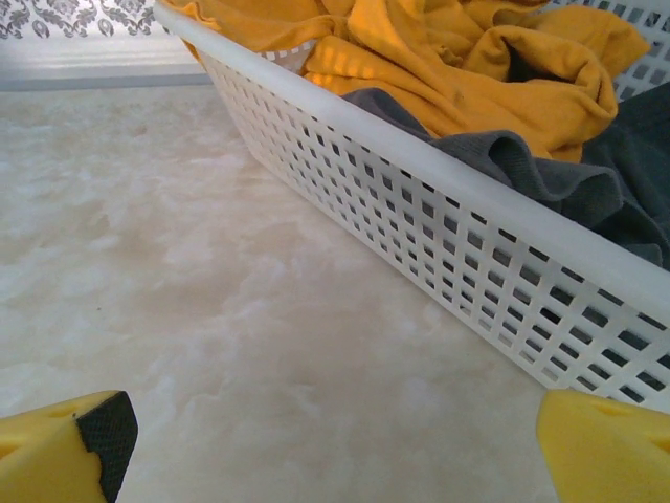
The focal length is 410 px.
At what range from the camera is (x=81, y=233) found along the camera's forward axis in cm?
25.4

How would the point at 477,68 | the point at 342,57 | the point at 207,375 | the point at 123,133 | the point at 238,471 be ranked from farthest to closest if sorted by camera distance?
the point at 123,133 > the point at 477,68 > the point at 342,57 > the point at 207,375 > the point at 238,471

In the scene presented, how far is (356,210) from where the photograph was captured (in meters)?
0.209

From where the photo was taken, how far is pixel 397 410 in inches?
6.97

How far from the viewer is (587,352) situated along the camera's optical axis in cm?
13.0

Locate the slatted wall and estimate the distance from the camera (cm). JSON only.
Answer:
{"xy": [440, 232], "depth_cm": 15.4}

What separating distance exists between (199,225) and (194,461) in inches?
5.56

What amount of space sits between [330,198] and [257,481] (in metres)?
0.140

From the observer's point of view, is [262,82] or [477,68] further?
[477,68]

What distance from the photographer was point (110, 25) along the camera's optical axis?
385 millimetres

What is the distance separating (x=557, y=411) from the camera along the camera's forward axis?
8.7 centimetres

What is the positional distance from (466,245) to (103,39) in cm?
41.8

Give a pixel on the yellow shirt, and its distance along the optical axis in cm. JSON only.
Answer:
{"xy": [419, 48], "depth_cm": 19.9}

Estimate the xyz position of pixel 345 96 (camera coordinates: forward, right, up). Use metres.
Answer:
(0.184, 0.005, 0.071)

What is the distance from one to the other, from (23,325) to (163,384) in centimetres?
8.7

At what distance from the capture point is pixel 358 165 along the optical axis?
169 millimetres

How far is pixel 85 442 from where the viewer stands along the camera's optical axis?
7.7 centimetres

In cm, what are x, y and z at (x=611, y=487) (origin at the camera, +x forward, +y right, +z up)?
(7.1, 4.8, -4.0)

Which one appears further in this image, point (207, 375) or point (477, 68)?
point (477, 68)
